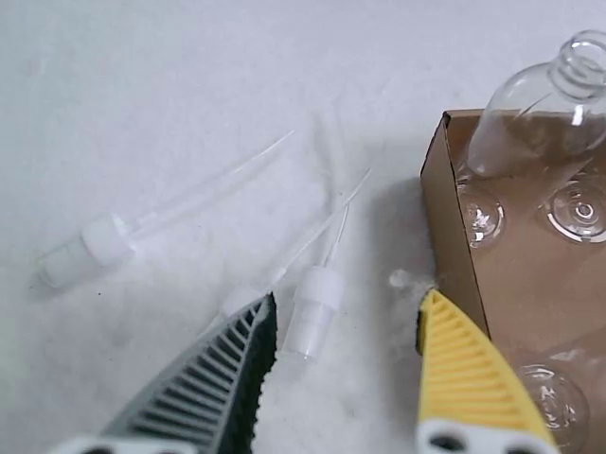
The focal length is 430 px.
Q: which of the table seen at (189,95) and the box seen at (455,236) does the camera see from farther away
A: The table.
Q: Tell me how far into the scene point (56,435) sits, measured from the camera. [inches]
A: 7.1 inches.
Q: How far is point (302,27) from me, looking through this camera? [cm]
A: 29.3 centimeters.
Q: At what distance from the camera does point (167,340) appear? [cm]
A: 19.8 centimeters.
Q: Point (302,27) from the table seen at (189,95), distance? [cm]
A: 9.3 centimeters.
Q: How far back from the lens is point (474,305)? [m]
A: 0.167 meters.
